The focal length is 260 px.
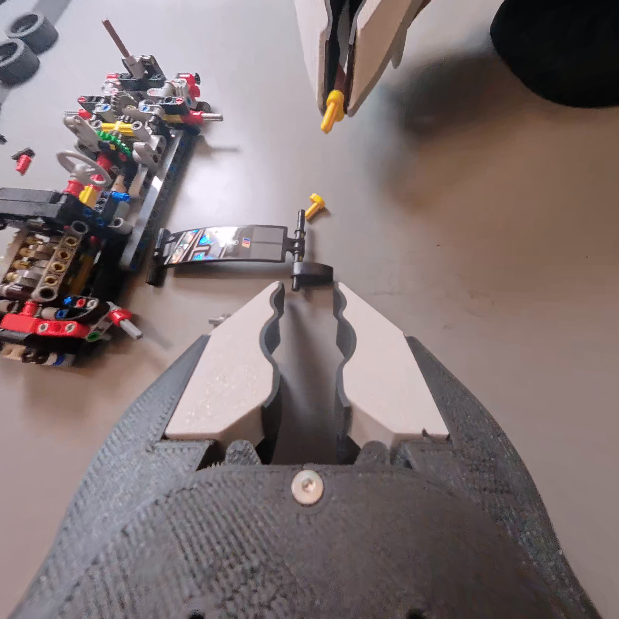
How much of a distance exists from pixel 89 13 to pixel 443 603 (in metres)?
0.507

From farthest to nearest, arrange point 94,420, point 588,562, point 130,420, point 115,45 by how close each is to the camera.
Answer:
point 115,45 > point 94,420 > point 588,562 > point 130,420

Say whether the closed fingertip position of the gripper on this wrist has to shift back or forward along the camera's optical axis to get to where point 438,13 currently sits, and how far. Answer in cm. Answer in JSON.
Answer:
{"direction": "forward", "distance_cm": 6.9}

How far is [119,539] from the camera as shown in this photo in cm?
4.3

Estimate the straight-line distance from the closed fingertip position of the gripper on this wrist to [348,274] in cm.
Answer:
2.7

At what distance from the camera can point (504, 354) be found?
0.138m

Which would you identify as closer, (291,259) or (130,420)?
(130,420)

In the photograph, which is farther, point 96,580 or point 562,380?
point 562,380

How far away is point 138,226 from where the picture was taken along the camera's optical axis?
17.5 centimetres

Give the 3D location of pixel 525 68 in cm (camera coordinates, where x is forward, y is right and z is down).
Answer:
(18.5, 15.4, -17.1)

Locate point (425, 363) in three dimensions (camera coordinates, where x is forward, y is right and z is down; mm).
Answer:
(83, 37, 17)

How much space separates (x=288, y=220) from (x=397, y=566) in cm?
17.2

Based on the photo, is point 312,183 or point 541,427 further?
point 312,183

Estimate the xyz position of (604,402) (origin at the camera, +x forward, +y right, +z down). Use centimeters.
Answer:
(12.6, 14.3, 4.5)

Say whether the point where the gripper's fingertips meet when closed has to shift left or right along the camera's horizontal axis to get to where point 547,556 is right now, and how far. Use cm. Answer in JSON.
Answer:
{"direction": "right", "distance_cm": 4.1}

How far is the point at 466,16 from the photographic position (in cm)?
21.7

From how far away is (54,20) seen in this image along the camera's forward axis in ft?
0.932

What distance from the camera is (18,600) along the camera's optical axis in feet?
0.415

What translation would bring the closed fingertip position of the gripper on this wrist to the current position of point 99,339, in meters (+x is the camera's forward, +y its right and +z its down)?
(0.012, -0.133, 0.034)

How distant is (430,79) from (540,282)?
0.575 feet

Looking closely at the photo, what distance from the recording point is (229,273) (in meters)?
0.170

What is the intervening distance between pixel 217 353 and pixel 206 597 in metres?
0.058

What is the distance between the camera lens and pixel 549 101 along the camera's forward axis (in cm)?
18.3

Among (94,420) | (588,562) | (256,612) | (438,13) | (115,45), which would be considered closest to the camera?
(256,612)

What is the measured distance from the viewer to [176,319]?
0.164 m

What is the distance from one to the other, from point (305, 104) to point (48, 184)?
0.218 m

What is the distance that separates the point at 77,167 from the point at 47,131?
163 millimetres
